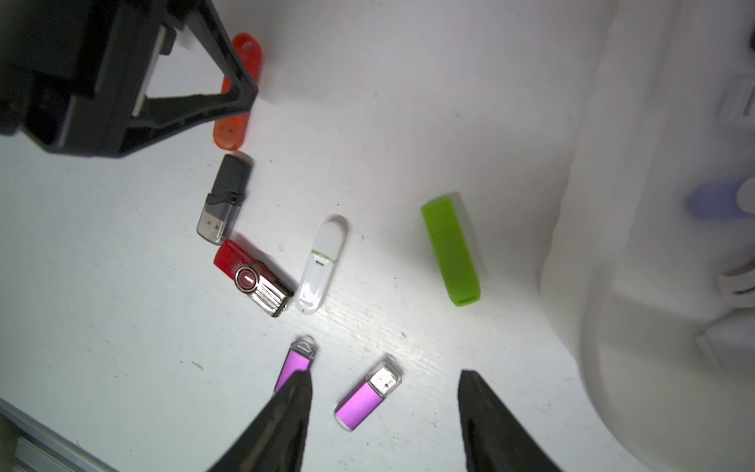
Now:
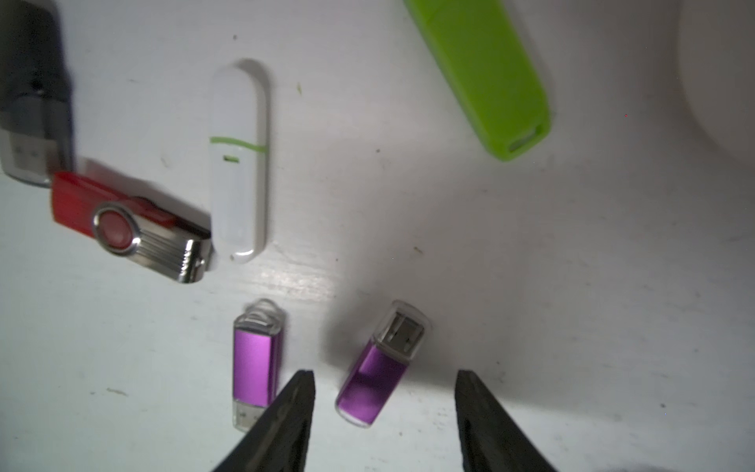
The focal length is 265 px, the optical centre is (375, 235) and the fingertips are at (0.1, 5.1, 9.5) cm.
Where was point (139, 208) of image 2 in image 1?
[261, 270]
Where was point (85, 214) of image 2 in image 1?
[232, 265]
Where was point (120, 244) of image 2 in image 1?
[247, 287]
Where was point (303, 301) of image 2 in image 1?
[331, 344]
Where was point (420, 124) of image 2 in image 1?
[419, 273]
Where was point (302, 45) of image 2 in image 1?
[369, 219]
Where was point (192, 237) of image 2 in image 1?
[284, 293]
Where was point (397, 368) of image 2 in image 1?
[376, 399]
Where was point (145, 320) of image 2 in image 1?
[235, 327]
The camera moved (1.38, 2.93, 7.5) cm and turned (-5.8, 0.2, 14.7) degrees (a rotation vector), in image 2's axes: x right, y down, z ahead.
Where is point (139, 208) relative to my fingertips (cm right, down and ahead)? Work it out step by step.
Match in image 1: (261, 270)
Lens distortion: small
Corrected for the turn = (261, 270) rotated by (5.8, -0.2, -14.7) degrees = (271, 271)
Shift in x = 271 - 139 = 132 px
Pixels from centre = 271 - 375 = -104 px
Depth = (focal length · move right - pixels from centre · move ahead) / shift = (265 · 1.38 - (-104) · 7.5) / 132 = (365.7 - (-780)) / 132 = 1145.7 / 132 = 8.7 cm
Right of the camera = (x - centre x) · depth / focal length = (139 - 375) · 8.7 / 265 = -7.7 cm
Down from the camera = (y - centre y) · depth / focal length = (208 - 235) · 8.7 / 265 = -0.9 cm
From the fingertips = (right, down, depth) - fingertips = (-7.7, -0.9, 8.7) - (0.1, 5.1, 9.5) = (-7.8, -6.0, -0.8) cm
If I closed now, would that point be between the fingertips? no
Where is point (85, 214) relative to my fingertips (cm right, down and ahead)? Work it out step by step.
Match in image 1: (232, 265)
Lens distortion: small
Corrected for the turn = (232, 265) rotated by (5.8, -0.2, -14.7) degrees = (241, 273)
Shift in x = 241 - 85 = 156 px
Pixels from centre = 241 - 375 = -134 px
Depth = (focal length · move right - pixels from centre · move ahead) / shift = (265 · 1.38 - (-134) · 7.5) / 156 = (365.7 - (-1005)) / 156 = 1370.7 / 156 = 8.8 cm
Right of the camera = (x - centre x) · depth / focal length = (85 - 375) · 8.8 / 265 = -9.6 cm
Down from the camera = (y - centre y) · depth / focal length = (214 - 235) · 8.8 / 265 = -0.7 cm
From the fingertips = (right, down, depth) - fingertips = (-9.6, -0.7, 8.8) - (0.1, 5.1, 9.5) = (-9.7, -5.8, -0.7) cm
If I closed now, would that point be between the fingertips? no
